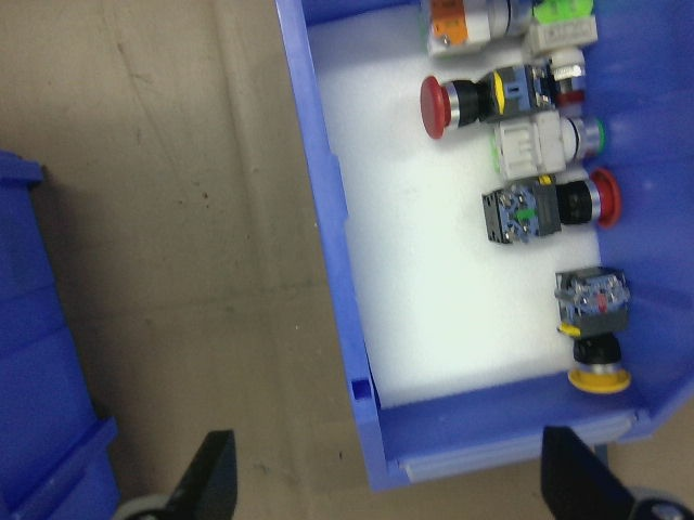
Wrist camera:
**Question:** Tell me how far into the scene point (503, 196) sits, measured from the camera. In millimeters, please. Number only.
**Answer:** 325

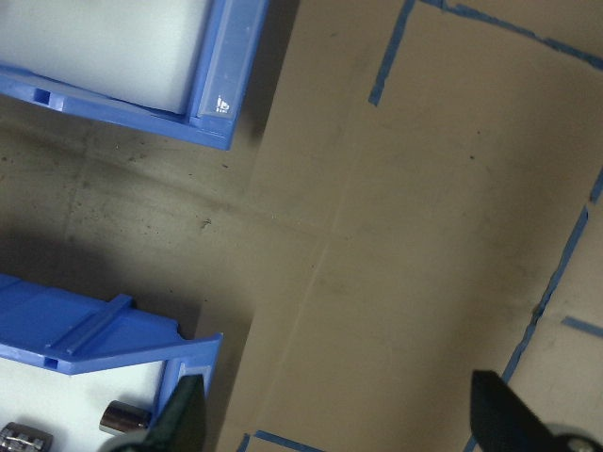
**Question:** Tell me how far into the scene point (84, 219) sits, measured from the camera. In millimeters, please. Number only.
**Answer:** 425

